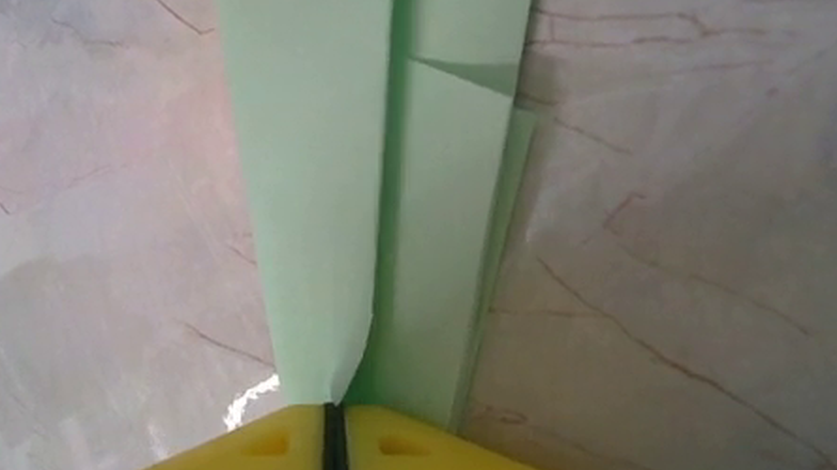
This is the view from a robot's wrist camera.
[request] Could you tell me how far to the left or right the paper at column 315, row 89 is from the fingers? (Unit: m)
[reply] left: 0.003
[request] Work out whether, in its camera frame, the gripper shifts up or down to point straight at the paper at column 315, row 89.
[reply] up
